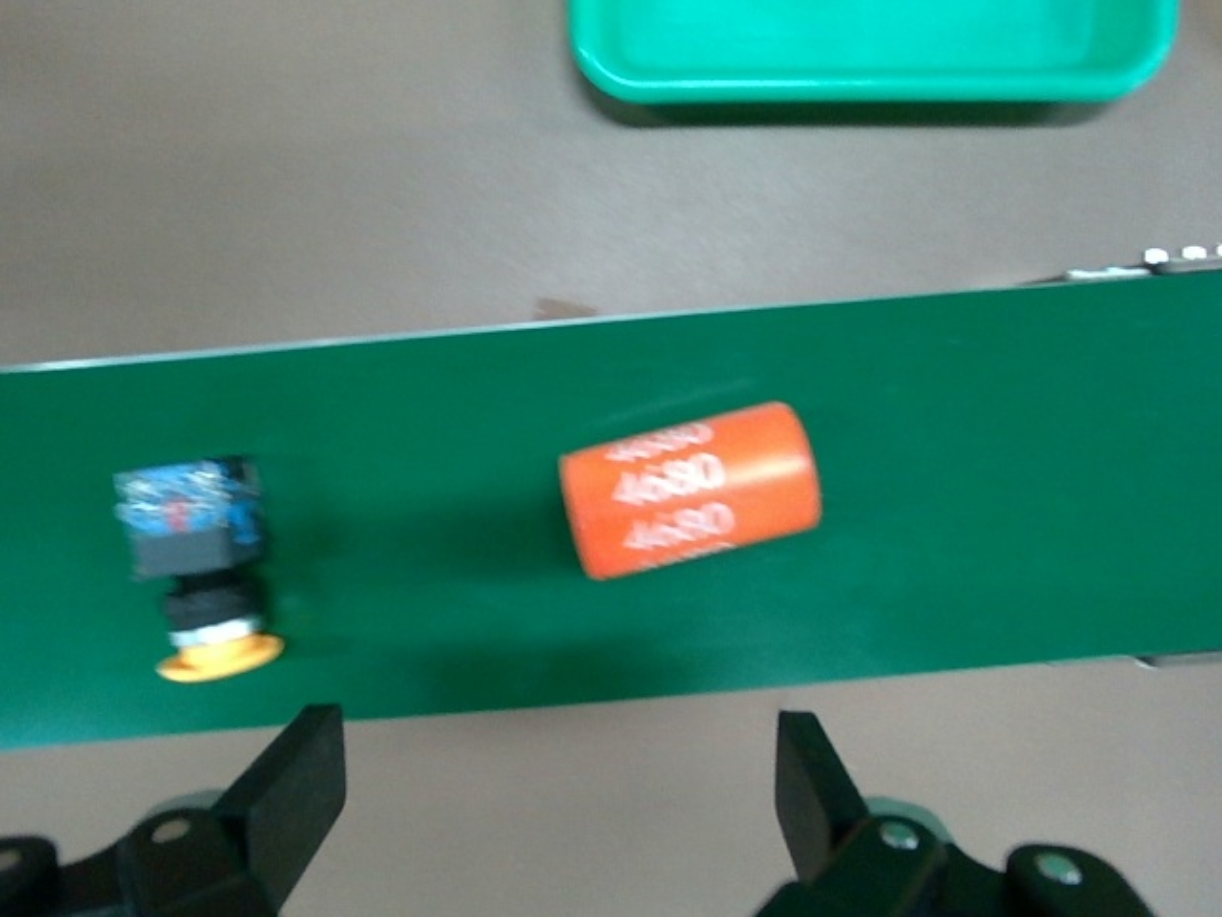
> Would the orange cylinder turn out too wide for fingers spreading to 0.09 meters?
no
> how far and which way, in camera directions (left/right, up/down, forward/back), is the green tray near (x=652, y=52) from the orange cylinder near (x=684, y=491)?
left 0.01 meters, up 0.19 meters, forward 0.08 meters
